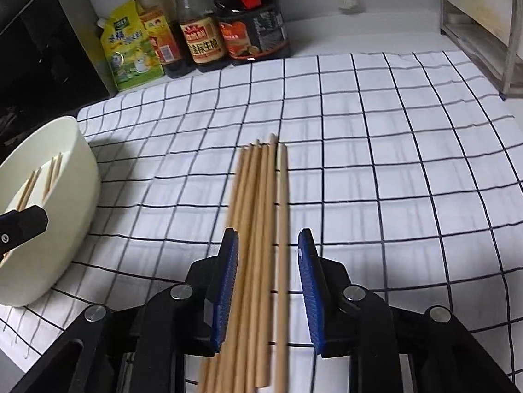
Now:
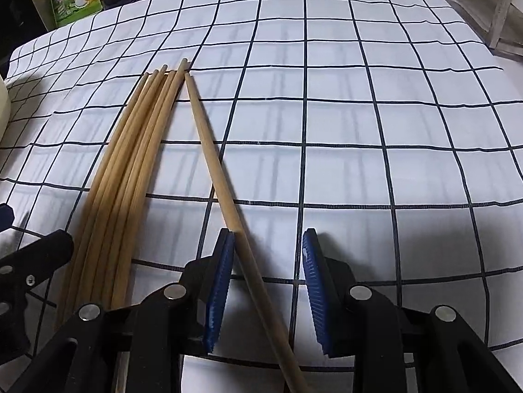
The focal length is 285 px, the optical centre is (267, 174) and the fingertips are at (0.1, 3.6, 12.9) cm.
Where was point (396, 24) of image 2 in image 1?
[429, 87]
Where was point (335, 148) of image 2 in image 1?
[399, 200]
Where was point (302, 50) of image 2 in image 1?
[363, 122]
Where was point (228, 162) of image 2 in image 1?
[326, 218]
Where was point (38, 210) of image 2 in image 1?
[166, 261]
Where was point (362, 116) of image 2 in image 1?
[414, 174]
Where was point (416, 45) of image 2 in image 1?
[446, 106]
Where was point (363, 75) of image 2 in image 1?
[411, 140]
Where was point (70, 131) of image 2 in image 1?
[181, 195]
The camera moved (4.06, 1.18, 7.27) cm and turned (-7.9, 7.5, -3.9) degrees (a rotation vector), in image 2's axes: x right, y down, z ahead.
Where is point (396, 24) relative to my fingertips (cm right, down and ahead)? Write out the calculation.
Match in image 1: (429, 87)
Lens distortion: too large to triangulate
Estimated depth ~ 22.6 cm
Right of the camera ~ 12.5 cm
Down from the camera ~ -14.5 cm
From the fingertips = (right, down, depth) - fingertips = (12.5, -14.5, 22.6) - (0.1, 3.6, 12.9) = (12.4, -18.1, 9.7) cm
Is that point where the fingertips would close? no
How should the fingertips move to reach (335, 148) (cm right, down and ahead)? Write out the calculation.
Match in image 1: (399, 200)
Lens distortion: too large to triangulate
Estimated depth ~ 15.9 cm
Right of the camera = (x - centre x) * depth / focal length = (335 - 267) * 15.9 / 285 = 3.8 cm
Down from the camera = (y - centre y) * depth / focal length = (148 - 174) * 15.9 / 285 = -1.5 cm
From the fingertips = (right, down, depth) - fingertips = (3.8, -1.5, 15.9) - (0.1, 3.6, 12.9) = (3.7, -5.1, 3.0) cm
Is that point where the fingertips would close? no
